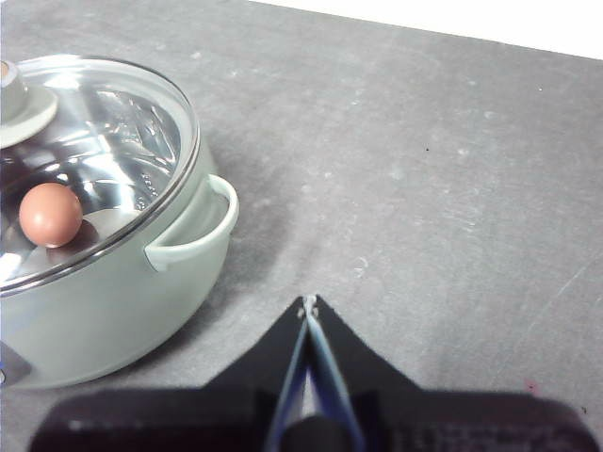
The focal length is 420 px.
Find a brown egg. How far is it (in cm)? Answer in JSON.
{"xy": [50, 215], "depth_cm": 31.6}
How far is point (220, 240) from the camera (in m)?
0.263
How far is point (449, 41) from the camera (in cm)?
64.6
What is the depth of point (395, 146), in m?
0.494
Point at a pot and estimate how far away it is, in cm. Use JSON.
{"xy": [114, 283], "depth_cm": 25.2}
